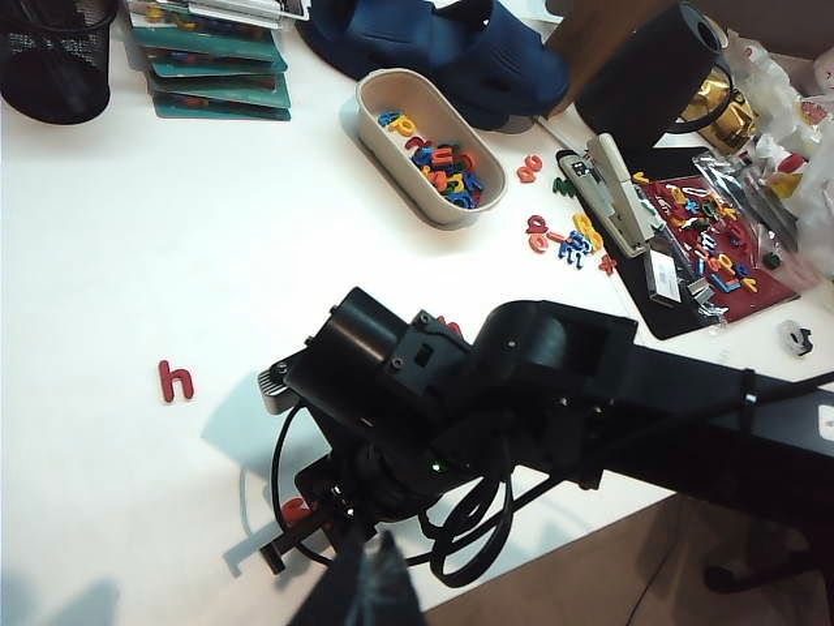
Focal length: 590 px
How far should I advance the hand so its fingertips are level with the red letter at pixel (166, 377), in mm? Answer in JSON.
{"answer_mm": 298}
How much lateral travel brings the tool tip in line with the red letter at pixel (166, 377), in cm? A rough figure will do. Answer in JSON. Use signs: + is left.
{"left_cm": 19}
